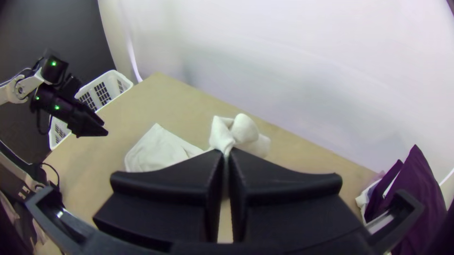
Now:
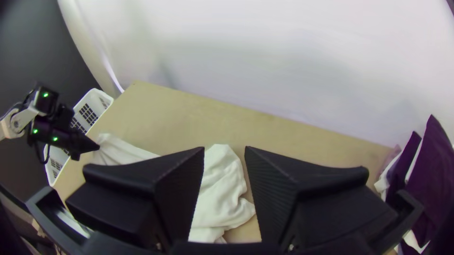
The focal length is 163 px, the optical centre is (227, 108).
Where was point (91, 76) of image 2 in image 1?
[110, 58]
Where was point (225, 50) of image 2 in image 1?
[247, 63]
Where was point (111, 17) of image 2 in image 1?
[147, 8]
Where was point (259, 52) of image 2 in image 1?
[276, 70]
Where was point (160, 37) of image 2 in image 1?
[191, 38]
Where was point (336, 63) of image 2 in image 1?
[339, 92]
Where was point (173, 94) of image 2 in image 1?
[192, 92]
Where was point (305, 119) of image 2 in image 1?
[304, 136]
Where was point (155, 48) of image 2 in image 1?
[183, 47]
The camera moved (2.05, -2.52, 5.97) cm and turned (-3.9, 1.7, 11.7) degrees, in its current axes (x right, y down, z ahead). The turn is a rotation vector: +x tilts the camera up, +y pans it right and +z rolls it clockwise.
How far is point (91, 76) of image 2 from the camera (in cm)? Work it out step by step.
In image 1: (110, 58)
Lens distortion: too large to triangulate
Depth by eye ≈ 111.8 cm
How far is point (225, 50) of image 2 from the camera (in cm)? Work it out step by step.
In image 1: (247, 63)
Lens distortion: small
With the camera's turn undone = (247, 63) rotated by (3.9, -1.7, -11.7) degrees = (232, 48)
Parallax in x = 232 − 225 = 7 px, too small to triangulate
Depth by eye ≈ 43.7 cm
